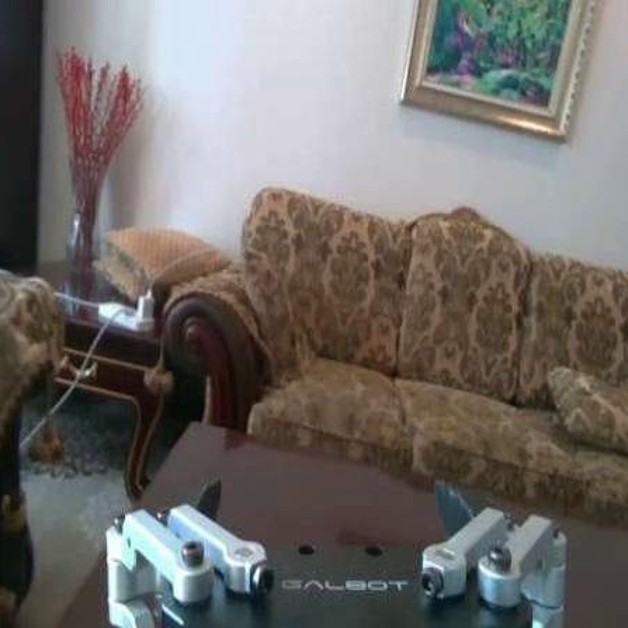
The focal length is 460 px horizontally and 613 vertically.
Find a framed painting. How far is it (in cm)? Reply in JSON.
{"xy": [499, 62], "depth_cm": 210.4}
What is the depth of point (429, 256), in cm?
199.3
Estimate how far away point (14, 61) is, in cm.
204.6
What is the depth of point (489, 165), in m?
2.188
